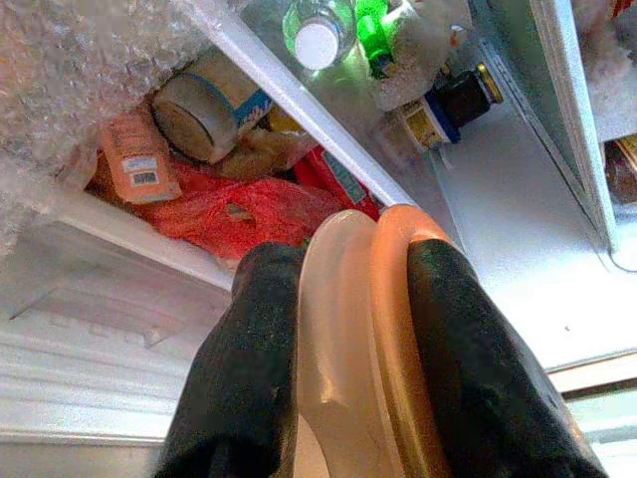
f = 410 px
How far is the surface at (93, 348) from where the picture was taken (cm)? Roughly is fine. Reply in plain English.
From the lens, the surface at (93, 348) is about 52 centimetres away.
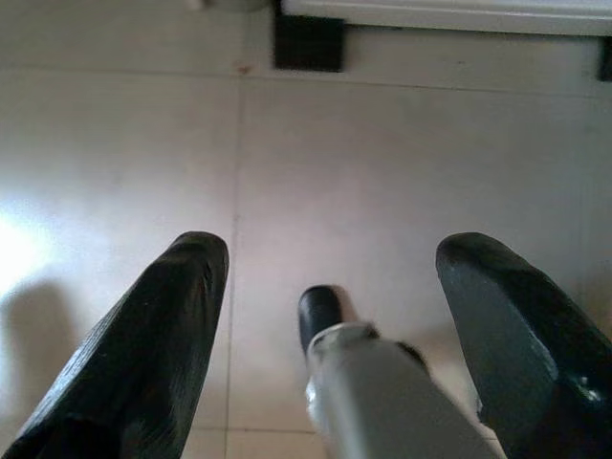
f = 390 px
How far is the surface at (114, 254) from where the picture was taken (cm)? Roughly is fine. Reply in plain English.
From the lens, the surface at (114, 254) is about 62 centimetres away.
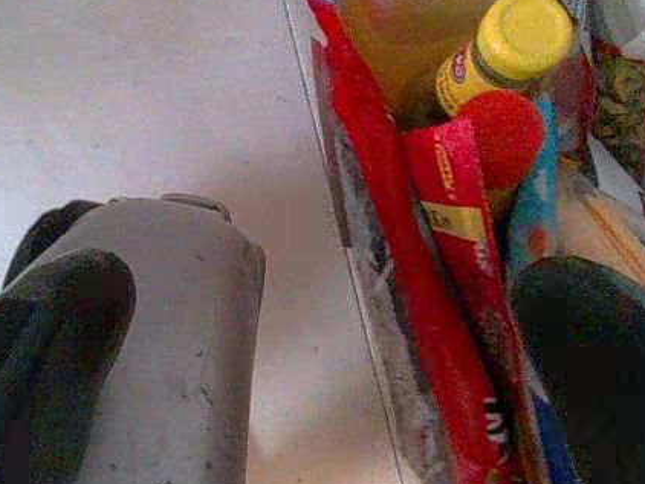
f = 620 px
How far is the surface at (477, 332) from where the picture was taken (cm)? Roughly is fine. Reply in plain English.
From the lens, the surface at (477, 332) is about 22 centimetres away.
